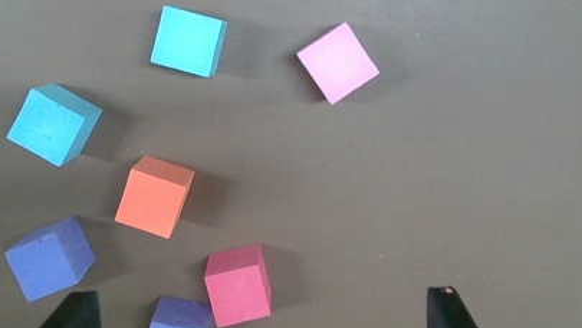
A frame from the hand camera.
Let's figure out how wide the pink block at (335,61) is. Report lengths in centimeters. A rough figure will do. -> 6 cm
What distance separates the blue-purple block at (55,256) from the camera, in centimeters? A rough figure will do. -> 57 cm
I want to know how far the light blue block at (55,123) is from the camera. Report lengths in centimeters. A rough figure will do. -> 56 cm
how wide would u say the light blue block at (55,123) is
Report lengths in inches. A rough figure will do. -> 3 in
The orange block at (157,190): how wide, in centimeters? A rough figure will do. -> 6 cm
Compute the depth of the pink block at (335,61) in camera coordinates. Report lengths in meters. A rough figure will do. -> 0.56 m
